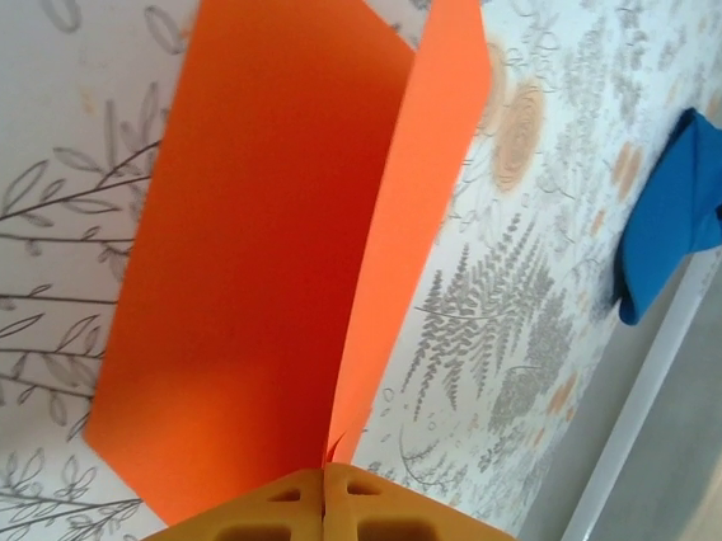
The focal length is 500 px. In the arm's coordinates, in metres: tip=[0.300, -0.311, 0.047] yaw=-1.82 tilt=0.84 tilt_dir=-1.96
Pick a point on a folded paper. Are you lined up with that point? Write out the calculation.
Folded paper: at (256, 254)
Going straight down, the gripper lands at: (253, 439)
Gap right in the picture ≈ 0.010 m
Gap up in the picture ≈ 0.038 m
Picture right, in the arm's axes = (cos(yaw), sin(yaw)) = (cos(-1.82), sin(-1.82)) = (-0.247, -0.969)
Picture up, in the arm's axes = (-sin(yaw), cos(yaw)) = (0.969, -0.247)
Move = gap right × picture right + gap up × picture up = 0.010 × (-0.247, -0.969) + 0.038 × (0.969, -0.247) = (0.034, -0.019) m
Goal = tip + move = (0.300, -0.311) + (0.034, -0.019) = (0.334, -0.330) m
Length of the move = √(0.034² + (-0.019)²) = 0.039 m
Lined up (within 0.02 m)? 0.039 ≥ 0.02, so no
